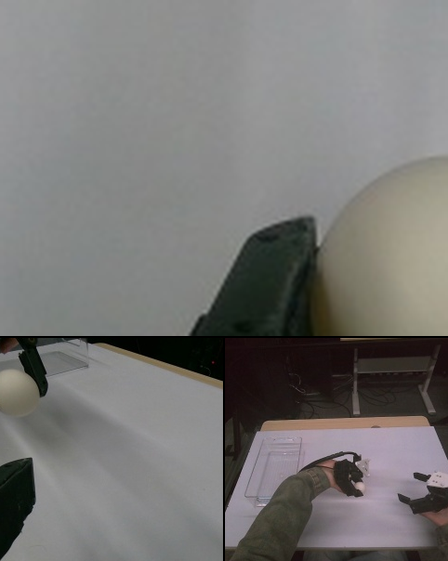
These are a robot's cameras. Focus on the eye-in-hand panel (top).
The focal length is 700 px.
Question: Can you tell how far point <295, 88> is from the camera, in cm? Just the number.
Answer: 19.6

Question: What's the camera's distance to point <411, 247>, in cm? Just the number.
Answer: 7.1

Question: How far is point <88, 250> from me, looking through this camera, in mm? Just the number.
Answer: 201

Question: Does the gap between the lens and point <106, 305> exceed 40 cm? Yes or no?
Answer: no

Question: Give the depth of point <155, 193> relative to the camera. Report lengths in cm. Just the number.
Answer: 20.0

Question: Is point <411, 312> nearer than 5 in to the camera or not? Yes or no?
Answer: yes

